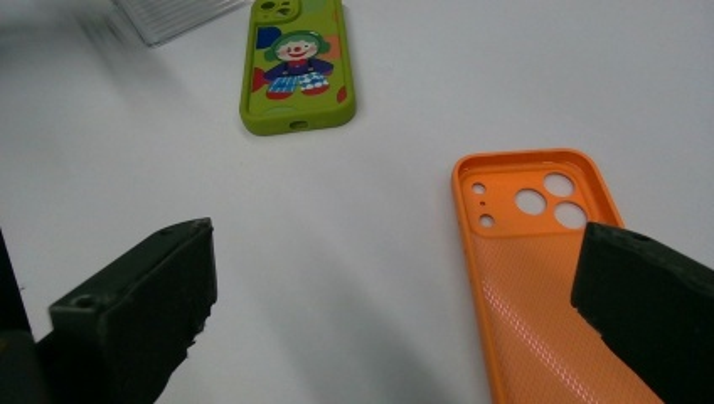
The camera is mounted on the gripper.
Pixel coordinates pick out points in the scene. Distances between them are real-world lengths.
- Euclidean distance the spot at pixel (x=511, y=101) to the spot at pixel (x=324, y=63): 128 mm
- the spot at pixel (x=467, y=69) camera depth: 257 mm
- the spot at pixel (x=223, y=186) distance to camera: 218 mm
